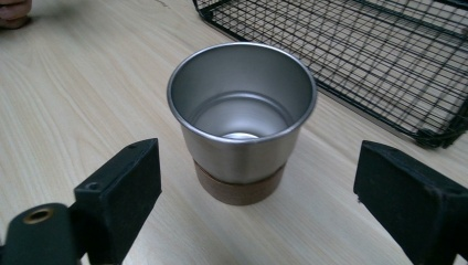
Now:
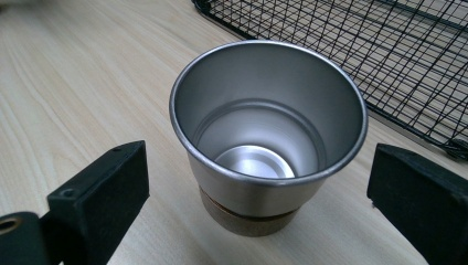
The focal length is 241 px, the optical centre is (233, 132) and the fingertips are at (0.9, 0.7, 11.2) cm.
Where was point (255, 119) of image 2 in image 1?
[242, 108]
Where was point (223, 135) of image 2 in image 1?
[217, 123]
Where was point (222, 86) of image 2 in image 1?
[212, 80]
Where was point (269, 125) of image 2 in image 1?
[253, 113]
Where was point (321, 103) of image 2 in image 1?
[289, 90]
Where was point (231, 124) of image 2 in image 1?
[222, 113]
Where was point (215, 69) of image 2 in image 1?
[206, 65]
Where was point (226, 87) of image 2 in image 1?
[216, 81]
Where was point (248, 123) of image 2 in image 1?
[237, 112]
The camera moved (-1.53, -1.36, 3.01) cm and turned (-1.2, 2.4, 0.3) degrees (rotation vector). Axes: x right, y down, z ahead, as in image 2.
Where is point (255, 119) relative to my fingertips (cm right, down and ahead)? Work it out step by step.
Same point in image 1: (242, 108)
Lens distortion: small
Without the rotation = (242, 108) rotated by (1.2, -2.4, -0.3) degrees = (232, 103)
Parallax in x = 232 - 255 = -23 px
Pixels from centre = 232 - 233 = -1 px
Depth = (focal length * move right - pixels from centre * move ahead) / parallax = (241 * (-1.53) - (-1) * 3.01) / (-23) = (-368.73 - (-3.01)) / (-23) = -365.72 / (-23) = 15.9 cm
Right of the camera = (x - centre x) * depth / focal length = (255 - 233) * 15.9 / 241 = 1.5 cm
Down from the camera = (y - centre y) * depth / focal length = (119 - 132) * 15.9 / 241 = -0.9 cm
Offset = (right, down, depth) - fingertips = (1.5, -0.9, 15.9) - (0.9, 0.7, 11.2) = (0.6, -1.6, 4.7) cm
Between the fingers? no
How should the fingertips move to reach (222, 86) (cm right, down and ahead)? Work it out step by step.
Same point in image 1: (212, 80)
Lens distortion: small
Without the rotation = (212, 80) rotated by (1.2, -2.4, -0.3) degrees = (201, 75)
Parallax in x = 201 - 222 = -21 px
Pixels from centre = 201 - 233 = -32 px
Depth = (focal length * move right - pixels from centre * move ahead) / parallax = (241 * (-1.53) - (-32) * 3.01) / (-21) = (-368.73 - (-96.32)) / (-21) = -272.41 / (-21) = 13.0 cm
Right of the camera = (x - centre x) * depth / focal length = (222 - 233) * 13.0 / 241 = -0.6 cm
Down from the camera = (y - centre y) * depth / focal length = (86 - 132) * 13.0 / 241 = -2.5 cm
Offset = (right, down, depth) - fingertips = (-0.6, -2.5, 13.0) - (0.9, 0.7, 11.2) = (-1.5, -3.2, 1.8) cm
Between the fingers? no
